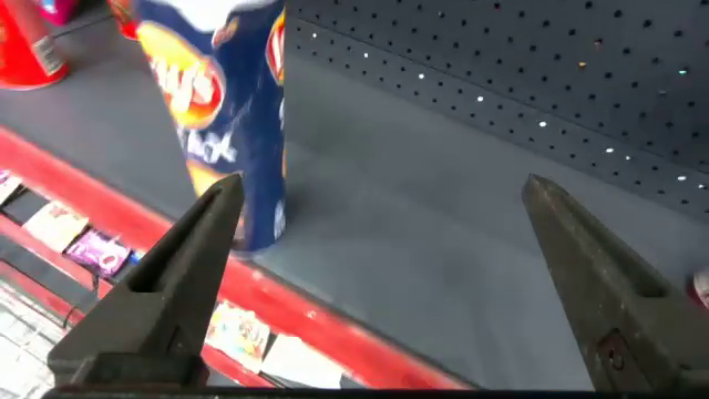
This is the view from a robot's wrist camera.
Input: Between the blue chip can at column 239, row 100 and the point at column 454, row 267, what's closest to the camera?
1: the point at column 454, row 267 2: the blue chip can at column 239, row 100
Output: 2
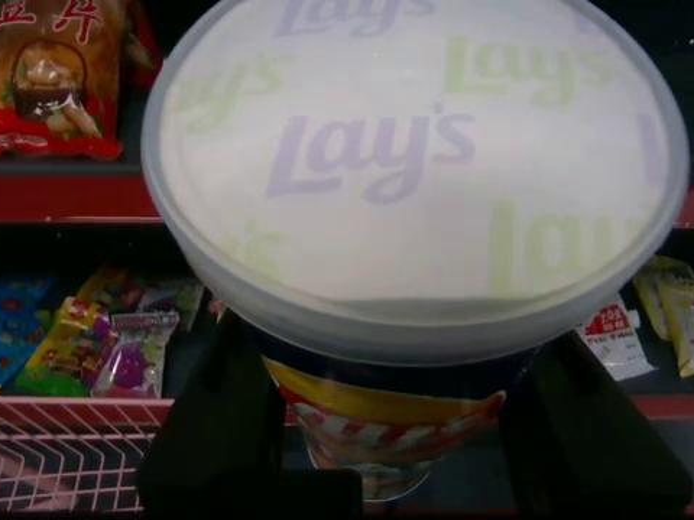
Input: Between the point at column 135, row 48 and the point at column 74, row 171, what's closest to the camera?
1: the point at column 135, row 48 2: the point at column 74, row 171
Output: 2
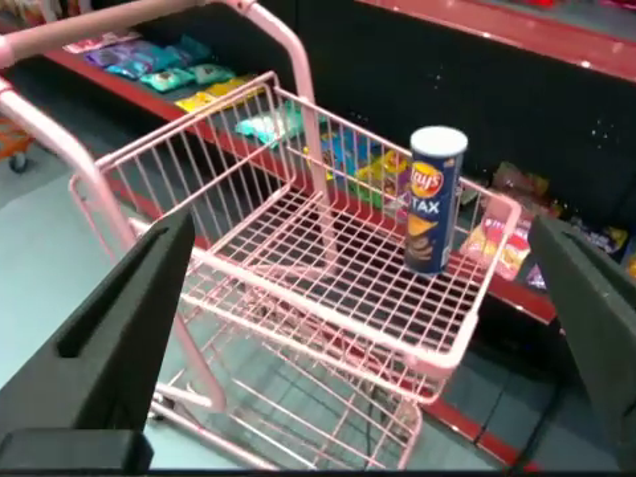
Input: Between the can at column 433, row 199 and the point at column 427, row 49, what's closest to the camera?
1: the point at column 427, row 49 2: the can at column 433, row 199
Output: 2
